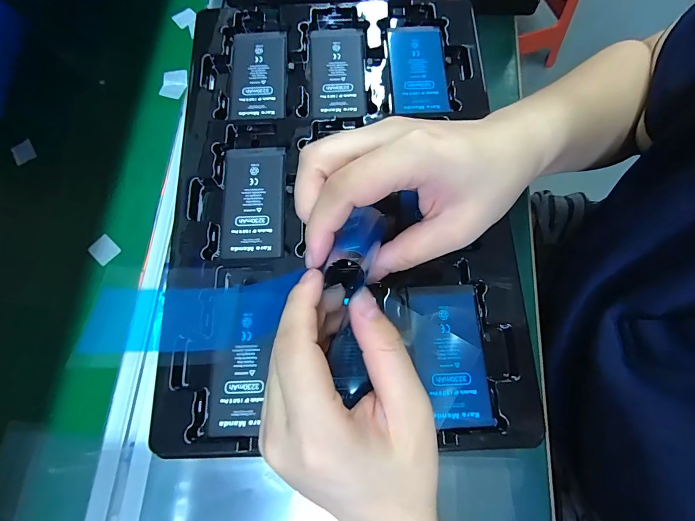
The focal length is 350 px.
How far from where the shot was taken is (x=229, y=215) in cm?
24.9

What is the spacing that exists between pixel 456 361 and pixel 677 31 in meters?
0.272

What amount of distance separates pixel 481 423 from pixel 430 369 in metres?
0.041

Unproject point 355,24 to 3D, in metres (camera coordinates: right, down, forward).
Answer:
(0.007, -0.194, 0.292)

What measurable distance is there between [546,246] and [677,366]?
192 mm

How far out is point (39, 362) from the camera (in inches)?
15.17

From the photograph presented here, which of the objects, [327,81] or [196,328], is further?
[327,81]

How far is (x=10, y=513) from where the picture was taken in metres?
0.262

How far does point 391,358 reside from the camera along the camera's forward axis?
15.8cm

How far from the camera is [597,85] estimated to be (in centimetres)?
24.0

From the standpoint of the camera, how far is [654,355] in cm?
21.1

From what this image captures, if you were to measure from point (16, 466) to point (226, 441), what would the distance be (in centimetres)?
20.0

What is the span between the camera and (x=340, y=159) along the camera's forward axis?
0.561ft

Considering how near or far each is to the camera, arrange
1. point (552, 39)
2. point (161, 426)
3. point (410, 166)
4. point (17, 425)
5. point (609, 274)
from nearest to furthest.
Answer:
point (410, 166)
point (161, 426)
point (609, 274)
point (17, 425)
point (552, 39)

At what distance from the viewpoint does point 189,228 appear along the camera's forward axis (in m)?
0.240

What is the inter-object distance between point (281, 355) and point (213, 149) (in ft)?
0.586

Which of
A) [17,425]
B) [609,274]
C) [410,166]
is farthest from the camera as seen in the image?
[17,425]

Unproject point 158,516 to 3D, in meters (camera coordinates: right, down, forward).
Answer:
(-0.137, 0.186, 0.257)

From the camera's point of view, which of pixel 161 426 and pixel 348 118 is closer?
pixel 161 426

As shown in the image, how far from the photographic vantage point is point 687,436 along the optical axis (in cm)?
19.2

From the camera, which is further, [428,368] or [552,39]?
[552,39]

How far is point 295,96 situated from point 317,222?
15.3 cm

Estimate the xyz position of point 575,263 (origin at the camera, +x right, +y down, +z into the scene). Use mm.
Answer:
(199, 3, 310)
